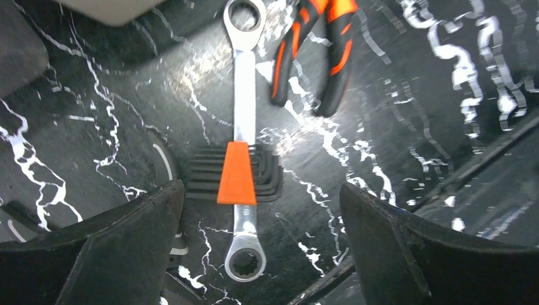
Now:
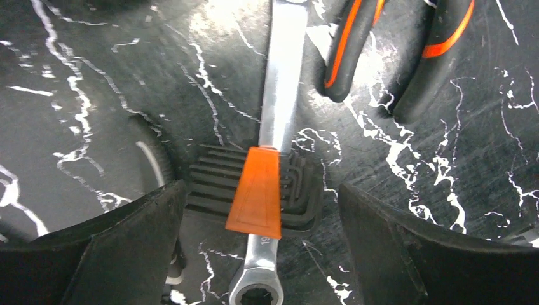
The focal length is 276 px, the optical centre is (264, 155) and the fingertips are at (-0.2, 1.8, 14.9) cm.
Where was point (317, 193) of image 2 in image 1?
[277, 168]
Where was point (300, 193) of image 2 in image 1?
[265, 169]
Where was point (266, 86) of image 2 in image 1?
[235, 102]
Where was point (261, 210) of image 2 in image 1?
[240, 184]
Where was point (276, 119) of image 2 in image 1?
[244, 121]
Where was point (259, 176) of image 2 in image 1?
[236, 160]
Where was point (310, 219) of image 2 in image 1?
[274, 186]
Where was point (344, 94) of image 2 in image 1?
[283, 100]
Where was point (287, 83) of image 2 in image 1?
[247, 98]
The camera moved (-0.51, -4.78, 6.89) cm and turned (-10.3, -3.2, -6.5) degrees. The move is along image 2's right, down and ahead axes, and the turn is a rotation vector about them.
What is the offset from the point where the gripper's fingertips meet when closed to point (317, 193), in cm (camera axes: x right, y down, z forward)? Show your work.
In image 1: (277, 168)
Lens distortion: small
Without the rotation = (277, 168) rotated by (10.3, 3.2, 6.5) degrees = (294, 121)
Shift in y = 121 − 193 = -72 px
Pixels from centre = 121 − 155 = -34 px
Depth = (focal length × move down − pixels from centre × move ahead) ÷ shift = (276 × (-4.78) − (-34) × 6.89) ÷ (-72) = (-1319.28 − (-234.26)) ÷ (-72) = -1085.02 ÷ (-72) = 15.1 cm
Right of the camera = (x − centre x) × depth ÷ focal length = (317 − 264) × 15.1 ÷ 276 = 2.9 cm
Down from the camera = (y − centre y) × depth ÷ focal length = (193 − 155) × 15.1 ÷ 276 = 2.1 cm
From the fingertips = (right, down, depth) − fingertips = (2.9, 2.1, 15.1) − (-0.2, 1.8, 14.9) = (3.1, 0.3, 0.2) cm
Between the fingers? maybe
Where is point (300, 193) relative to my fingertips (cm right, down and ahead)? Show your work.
In image 1: (265, 169)
Lens distortion: small
Without the rotation = (265, 169) rotated by (10.3, 3.2, 6.5) degrees = (282, 120)
Shift in y = 120 − 193 = -73 px
Pixels from centre = 120 − 155 = -35 px
Depth = (focal length × move down − pixels from centre × move ahead) ÷ shift = (276 × (-4.78) − (-35) × 6.89) ÷ (-73) = (-1319.28 − (-241.15)) ÷ (-73) = -1078.13 ÷ (-73) = 14.8 cm
Right of the camera = (x − centre x) × depth ÷ focal length = (300 − 264) × 14.8 ÷ 276 = 1.9 cm
Down from the camera = (y − centre y) × depth ÷ focal length = (193 − 155) × 14.8 ÷ 276 = 2.0 cm
From the fingertips = (right, down, depth) − fingertips = (1.9, 2.0, 14.8) − (-0.2, 1.8, 14.9) = (2.1, 0.2, -0.1) cm
Between the fingers? maybe
